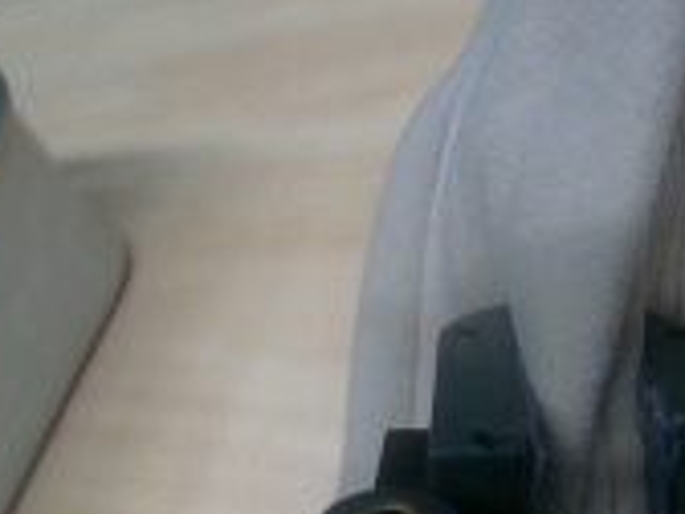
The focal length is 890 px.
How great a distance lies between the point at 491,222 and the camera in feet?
0.35

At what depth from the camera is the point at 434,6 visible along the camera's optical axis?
364mm

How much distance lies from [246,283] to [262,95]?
0.10m

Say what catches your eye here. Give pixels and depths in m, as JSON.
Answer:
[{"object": "beige glove", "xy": [613, 165], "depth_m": 0.095}]

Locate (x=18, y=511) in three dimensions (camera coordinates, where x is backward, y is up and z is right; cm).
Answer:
(-28.2, -7.9, -9.8)

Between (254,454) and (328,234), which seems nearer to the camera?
(254,454)

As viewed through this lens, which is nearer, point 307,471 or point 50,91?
point 307,471

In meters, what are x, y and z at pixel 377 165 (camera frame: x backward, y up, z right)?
(-0.316, 0.032, 0.013)

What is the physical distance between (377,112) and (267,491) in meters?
0.15

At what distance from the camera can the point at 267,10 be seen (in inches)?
16.45

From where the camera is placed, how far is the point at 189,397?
28.2 centimetres

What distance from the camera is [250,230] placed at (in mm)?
322

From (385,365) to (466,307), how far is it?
2.20 inches

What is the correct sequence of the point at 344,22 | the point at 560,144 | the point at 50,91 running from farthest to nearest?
1. the point at 50,91
2. the point at 344,22
3. the point at 560,144

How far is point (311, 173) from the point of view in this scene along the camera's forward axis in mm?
328

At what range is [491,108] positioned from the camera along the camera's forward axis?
0.11 m

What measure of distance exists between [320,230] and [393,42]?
9.6 centimetres

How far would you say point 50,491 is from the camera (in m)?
0.28
